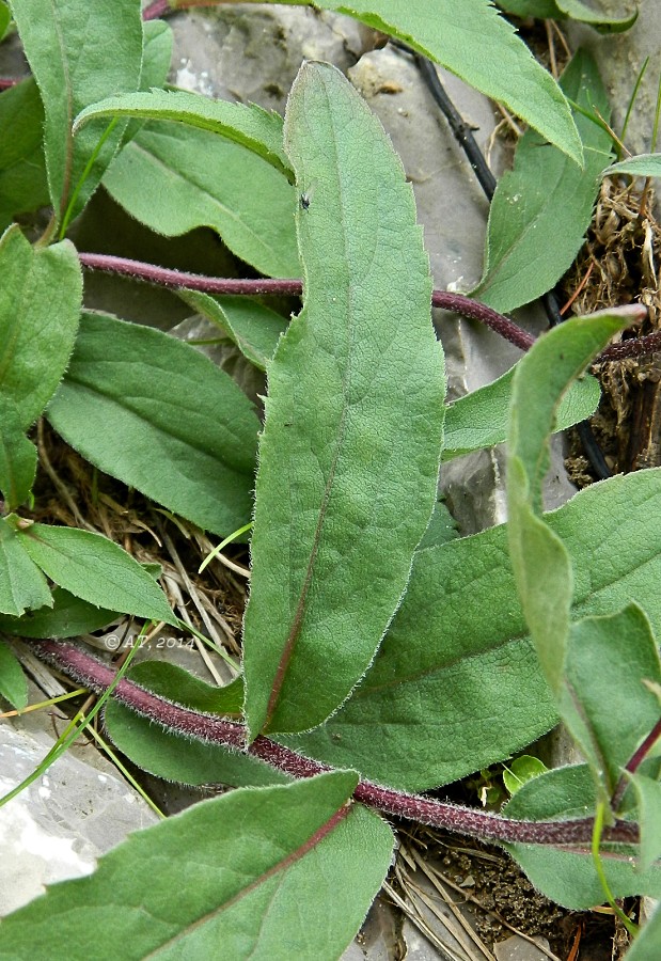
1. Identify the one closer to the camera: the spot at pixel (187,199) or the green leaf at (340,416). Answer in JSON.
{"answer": "green leaf at (340,416)"}
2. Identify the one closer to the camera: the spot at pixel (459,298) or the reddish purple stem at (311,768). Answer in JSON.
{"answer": "reddish purple stem at (311,768)"}
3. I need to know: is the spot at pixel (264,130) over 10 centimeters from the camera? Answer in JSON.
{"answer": true}
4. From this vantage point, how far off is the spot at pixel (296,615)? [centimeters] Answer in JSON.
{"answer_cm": 17.9}
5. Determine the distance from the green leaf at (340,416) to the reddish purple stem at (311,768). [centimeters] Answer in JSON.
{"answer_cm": 4.4}
